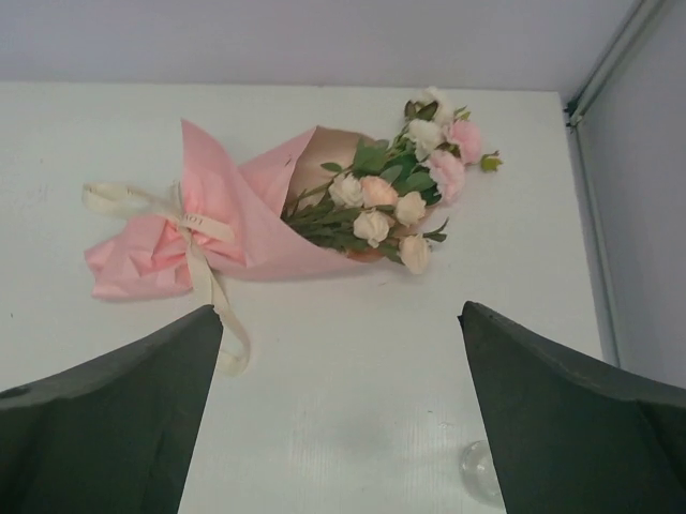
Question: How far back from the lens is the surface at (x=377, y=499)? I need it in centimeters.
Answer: 48.0 centimeters

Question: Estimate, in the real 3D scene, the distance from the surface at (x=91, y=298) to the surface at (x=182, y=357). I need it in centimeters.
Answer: 56.3 centimeters

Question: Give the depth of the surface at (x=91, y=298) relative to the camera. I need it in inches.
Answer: 23.0 inches

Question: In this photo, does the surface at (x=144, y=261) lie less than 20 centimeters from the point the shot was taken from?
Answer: no

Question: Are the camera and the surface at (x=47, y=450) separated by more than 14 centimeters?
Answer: no

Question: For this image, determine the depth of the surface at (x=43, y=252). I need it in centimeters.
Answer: 61.4 centimeters

